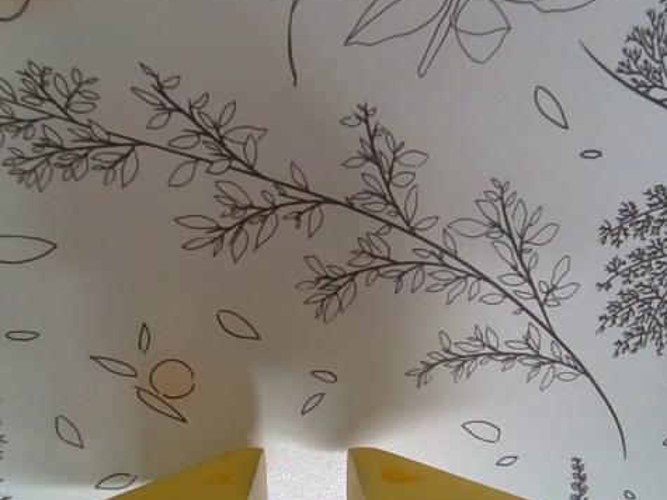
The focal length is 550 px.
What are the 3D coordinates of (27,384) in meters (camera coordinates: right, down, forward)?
(-0.050, 0.022, 0.084)

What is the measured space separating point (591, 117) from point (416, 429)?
2.46 inches

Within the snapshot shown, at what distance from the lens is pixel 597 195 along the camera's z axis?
0.325 ft

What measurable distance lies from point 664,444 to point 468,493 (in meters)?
0.067

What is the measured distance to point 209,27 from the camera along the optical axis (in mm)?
79

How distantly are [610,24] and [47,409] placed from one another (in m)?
0.112

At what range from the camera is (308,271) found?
90mm

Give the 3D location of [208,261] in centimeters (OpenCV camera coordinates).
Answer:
(-2.0, 0.2, 8.6)

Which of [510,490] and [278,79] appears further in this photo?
[510,490]

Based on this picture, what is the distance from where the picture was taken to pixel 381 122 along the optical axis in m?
0.088

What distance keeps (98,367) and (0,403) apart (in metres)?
0.017

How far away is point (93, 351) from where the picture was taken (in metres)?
0.085

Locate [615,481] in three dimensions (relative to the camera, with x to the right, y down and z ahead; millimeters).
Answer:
(58, 48, 114)

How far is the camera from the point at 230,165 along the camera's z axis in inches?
3.31

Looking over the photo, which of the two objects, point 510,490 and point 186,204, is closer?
point 186,204

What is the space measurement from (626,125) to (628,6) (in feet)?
0.062

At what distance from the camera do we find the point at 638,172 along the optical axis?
10.0cm

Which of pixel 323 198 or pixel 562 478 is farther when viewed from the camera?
pixel 562 478

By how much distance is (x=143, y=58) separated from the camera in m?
0.078

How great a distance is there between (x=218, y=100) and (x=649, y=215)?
79 mm

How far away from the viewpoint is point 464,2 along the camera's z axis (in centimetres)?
8.7
